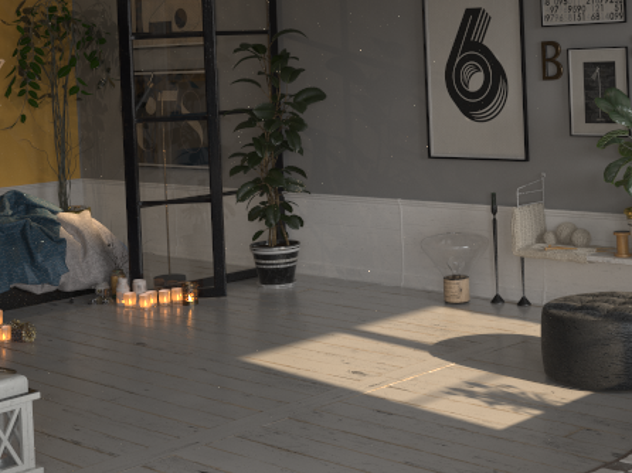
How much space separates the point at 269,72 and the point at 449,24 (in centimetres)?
172

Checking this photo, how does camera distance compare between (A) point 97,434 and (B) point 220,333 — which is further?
(B) point 220,333

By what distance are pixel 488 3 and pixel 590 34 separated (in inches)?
30.4

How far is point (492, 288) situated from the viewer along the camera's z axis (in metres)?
8.08

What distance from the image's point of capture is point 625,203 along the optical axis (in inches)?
287

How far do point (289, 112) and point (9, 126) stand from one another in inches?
131

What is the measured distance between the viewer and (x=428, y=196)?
8384 mm

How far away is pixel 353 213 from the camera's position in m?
8.92

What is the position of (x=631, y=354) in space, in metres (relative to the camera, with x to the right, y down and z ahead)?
(1.43, 0.53, 5.70)

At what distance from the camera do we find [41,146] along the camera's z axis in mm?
11015

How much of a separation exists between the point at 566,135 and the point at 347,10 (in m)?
2.00

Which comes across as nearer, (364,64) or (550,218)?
(550,218)

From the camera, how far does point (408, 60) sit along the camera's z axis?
835cm

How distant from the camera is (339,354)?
22.3 ft

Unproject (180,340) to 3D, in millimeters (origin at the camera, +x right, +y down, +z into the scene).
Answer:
(-769, 585, 7335)

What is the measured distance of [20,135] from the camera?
10.9 meters

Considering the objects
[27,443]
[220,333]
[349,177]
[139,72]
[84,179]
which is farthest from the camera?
[84,179]

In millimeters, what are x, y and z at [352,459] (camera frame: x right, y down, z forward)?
(146, 868, 5065)

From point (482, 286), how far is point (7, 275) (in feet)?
10.0

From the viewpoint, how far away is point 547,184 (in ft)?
25.2

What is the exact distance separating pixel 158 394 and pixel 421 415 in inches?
53.5

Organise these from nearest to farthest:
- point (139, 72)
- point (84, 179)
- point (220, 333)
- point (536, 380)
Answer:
point (536, 380) < point (220, 333) < point (139, 72) < point (84, 179)

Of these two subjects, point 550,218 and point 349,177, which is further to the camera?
point 349,177
